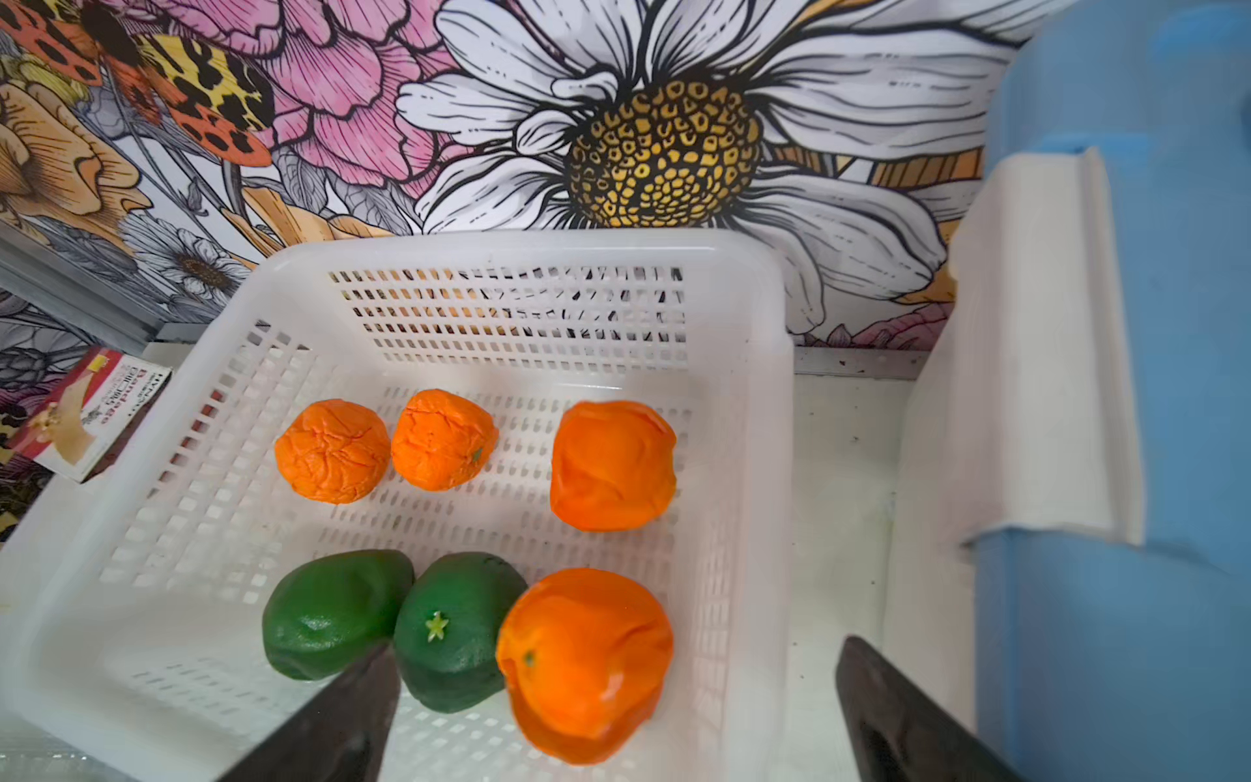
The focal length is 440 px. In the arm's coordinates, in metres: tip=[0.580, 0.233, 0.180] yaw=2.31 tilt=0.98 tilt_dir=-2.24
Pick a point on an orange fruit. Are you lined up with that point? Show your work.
Orange fruit: pixel (332, 451)
Spot straight below the gripper: (676, 661)
Offset right in the image: about -0.216 m
Offset up in the image: about 0.109 m
Image right, in the arm's axes = (cos(yaw), sin(yaw)) = (cos(2.31), sin(2.31)) = (-0.674, 0.739)
Image up, in the arm's axes = (-sin(yaw), cos(yaw)) = (-0.739, -0.674)
Move = offset right * image right + offset up * image up = -0.216 * (-0.674, 0.739) + 0.109 * (-0.739, -0.674) = (0.065, -0.233) m
Goal = tip + move = (0.580, 0.233) + (0.065, -0.233) = (0.645, 0.000) m
Length of the move = sqrt(0.065^2 + (-0.233)^2) = 0.242 m
Lined up (within 0.02 m)? 0.242 >= 0.02, so no
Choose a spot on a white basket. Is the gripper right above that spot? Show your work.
White basket: pixel (528, 321)
Spot straight below the gripper: (676, 661)
Offset right in the image: about -0.091 m
Offset up in the image: about 0.190 m
Image right, in the arm's axes = (cos(yaw), sin(yaw)) = (cos(2.31), sin(2.31)) = (-0.674, 0.739)
Image up, in the arm's axes = (-sin(yaw), cos(yaw)) = (-0.739, -0.674)
Move = offset right * image right + offset up * image up = -0.091 * (-0.674, 0.739) + 0.190 * (-0.739, -0.674) = (-0.079, -0.195) m
Goal = tip + move = (0.580, 0.233) + (-0.079, -0.195) = (0.501, 0.038) m
Length of the move = sqrt((-0.079)^2 + (-0.195)^2) = 0.210 m
Lined up (within 0.02 m)? 0.210 >= 0.02, so no
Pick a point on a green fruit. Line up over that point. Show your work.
Green fruit: pixel (332, 609)
Spot straight below the gripper: (676, 661)
Offset right in the image: about -0.173 m
Offset up in the image: about 0.020 m
Image right, in the arm's axes = (cos(yaw), sin(yaw)) = (cos(2.31), sin(2.31)) = (-0.674, 0.739)
Image up, in the arm's axes = (-sin(yaw), cos(yaw)) = (-0.739, -0.674)
Move = offset right * image right + offset up * image up = -0.173 * (-0.674, 0.739) + 0.020 * (-0.739, -0.674) = (0.102, -0.141) m
Goal = tip + move = (0.580, 0.233) + (0.102, -0.141) = (0.682, 0.092) m
Length of the move = sqrt(0.102^2 + (-0.141)^2) = 0.174 m
Lined up before the move (within 0.02 m)? 0.174 >= 0.02, so no
